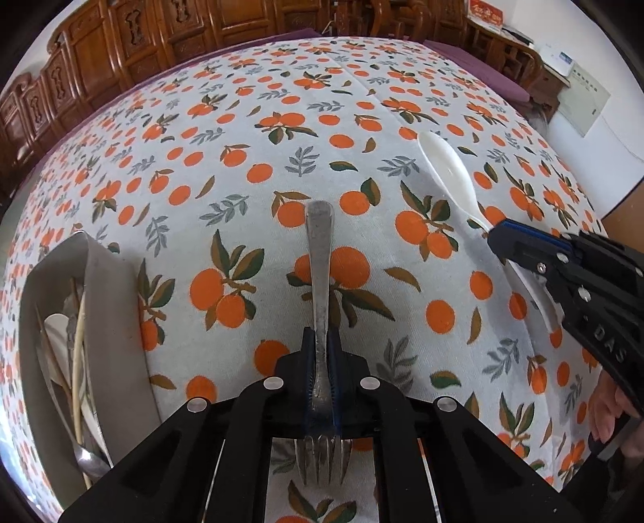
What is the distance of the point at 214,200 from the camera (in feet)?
0.559

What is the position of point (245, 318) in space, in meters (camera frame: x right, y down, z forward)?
(-0.044, 0.026, 0.138)

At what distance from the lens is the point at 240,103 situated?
0.228m

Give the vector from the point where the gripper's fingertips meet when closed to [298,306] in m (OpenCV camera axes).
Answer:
(-0.013, -0.016, 0.010)

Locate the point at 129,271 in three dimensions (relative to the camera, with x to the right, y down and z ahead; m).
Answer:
(-0.139, -0.002, 0.140)

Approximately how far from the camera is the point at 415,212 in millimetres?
165

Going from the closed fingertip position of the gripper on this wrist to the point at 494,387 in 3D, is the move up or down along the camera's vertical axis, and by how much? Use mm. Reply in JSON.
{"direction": "down", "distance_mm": 39}

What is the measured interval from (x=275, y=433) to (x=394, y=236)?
0.134 m

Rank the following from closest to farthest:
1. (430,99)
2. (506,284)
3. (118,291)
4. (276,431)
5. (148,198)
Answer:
(276,431)
(118,291)
(506,284)
(148,198)
(430,99)

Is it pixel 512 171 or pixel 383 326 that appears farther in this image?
pixel 512 171

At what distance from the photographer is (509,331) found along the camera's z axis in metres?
0.131

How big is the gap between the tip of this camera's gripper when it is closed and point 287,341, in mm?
19

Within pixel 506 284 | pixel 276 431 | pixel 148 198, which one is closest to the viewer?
pixel 276 431

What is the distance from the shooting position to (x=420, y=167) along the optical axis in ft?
0.603

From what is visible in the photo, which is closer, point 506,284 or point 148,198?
point 506,284

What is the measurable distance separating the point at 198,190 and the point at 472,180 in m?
0.237

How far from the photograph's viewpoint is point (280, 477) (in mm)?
102

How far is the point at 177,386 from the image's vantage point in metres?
0.121

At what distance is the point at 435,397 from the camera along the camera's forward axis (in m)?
0.119

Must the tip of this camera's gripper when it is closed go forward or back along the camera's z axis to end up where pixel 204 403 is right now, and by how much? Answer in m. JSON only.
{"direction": "back", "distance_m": 0.063}

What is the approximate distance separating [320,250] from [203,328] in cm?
8.7

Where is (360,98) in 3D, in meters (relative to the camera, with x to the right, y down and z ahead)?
(0.044, -0.199, 0.228)

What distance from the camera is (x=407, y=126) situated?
207mm

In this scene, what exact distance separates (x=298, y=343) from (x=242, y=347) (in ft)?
0.107

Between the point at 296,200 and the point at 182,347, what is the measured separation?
124 millimetres

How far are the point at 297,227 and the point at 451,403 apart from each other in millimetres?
133

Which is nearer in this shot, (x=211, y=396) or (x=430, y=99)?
(x=211, y=396)
